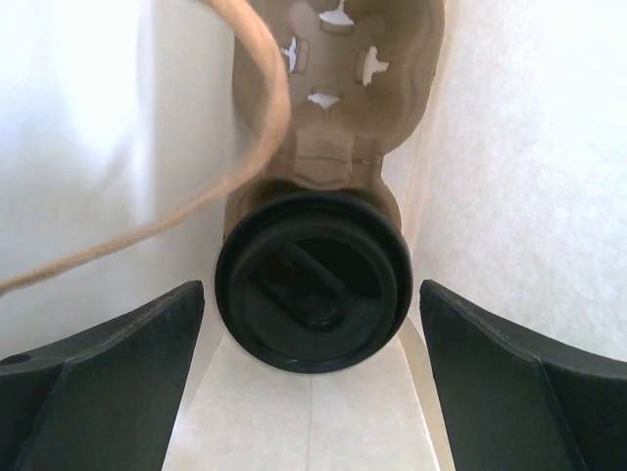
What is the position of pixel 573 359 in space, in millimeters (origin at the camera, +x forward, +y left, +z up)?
(75, -51, -24)

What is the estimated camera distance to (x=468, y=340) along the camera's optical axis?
101mm

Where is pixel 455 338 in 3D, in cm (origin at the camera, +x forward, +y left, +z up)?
(11.1, -4.1, -2.8)

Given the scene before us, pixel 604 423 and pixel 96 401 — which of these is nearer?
pixel 604 423

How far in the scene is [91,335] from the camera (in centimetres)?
9.2

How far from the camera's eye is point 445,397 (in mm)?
120

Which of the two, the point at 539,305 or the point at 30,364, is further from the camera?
the point at 539,305

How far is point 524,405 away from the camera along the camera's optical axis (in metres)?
0.074

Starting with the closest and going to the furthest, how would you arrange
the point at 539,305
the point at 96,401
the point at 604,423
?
the point at 604,423
the point at 96,401
the point at 539,305

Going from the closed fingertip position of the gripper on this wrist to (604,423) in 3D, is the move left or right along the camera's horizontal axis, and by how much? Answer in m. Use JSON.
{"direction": "right", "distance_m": 0.043}

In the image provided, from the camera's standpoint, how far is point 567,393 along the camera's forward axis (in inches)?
2.44

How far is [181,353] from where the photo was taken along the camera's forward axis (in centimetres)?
12.5

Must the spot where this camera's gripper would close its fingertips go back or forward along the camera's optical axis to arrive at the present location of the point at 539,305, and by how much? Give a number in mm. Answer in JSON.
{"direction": "forward", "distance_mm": 61}

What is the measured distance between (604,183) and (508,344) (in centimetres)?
14.1

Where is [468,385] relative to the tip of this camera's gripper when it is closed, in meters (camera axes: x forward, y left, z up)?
(-0.048, -0.043, -0.019)

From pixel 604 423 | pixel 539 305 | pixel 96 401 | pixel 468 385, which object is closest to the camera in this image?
pixel 604 423

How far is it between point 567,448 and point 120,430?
0.090 m

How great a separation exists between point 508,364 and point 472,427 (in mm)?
29

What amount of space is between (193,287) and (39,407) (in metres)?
0.078

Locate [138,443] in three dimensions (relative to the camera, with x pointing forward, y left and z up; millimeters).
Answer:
(95, 44, -51)

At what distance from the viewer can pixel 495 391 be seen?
0.284 ft

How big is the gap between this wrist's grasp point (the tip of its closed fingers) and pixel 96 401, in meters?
0.085

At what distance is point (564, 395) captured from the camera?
2.46 inches

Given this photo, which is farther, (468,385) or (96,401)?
(468,385)

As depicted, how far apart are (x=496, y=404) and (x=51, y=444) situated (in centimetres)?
8.9

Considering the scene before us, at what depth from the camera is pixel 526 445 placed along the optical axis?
0.074 metres
